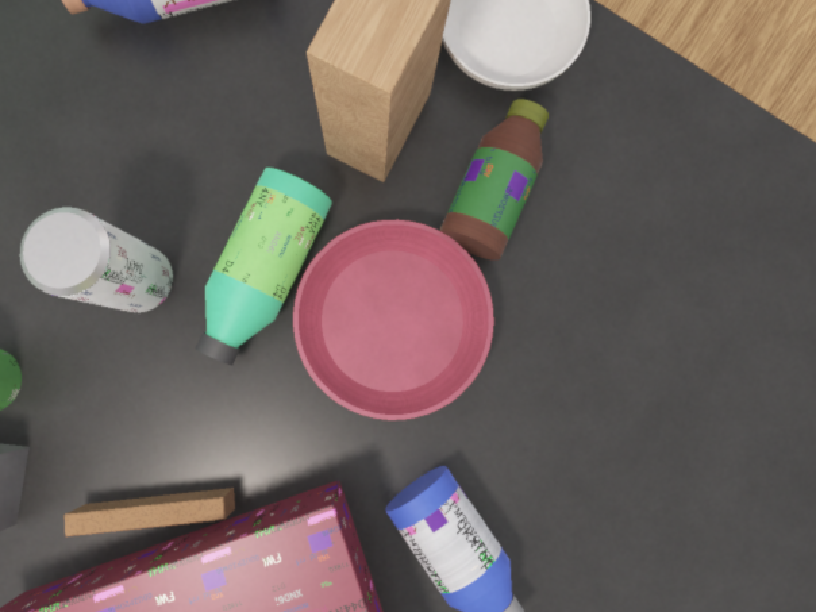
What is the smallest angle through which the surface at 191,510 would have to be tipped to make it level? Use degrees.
0
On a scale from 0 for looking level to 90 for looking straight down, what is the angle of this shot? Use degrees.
84
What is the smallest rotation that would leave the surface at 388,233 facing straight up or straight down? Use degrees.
61
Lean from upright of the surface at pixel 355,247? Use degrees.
35
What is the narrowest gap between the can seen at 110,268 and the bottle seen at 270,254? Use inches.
1.3
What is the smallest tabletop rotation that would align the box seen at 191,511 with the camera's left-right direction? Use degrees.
6
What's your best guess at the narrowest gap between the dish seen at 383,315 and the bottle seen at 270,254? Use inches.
0.2
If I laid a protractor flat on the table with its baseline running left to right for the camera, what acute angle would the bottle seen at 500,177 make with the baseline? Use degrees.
65
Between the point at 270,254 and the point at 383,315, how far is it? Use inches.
4.1
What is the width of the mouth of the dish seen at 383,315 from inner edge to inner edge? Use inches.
5.6
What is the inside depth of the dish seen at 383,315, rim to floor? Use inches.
1.0
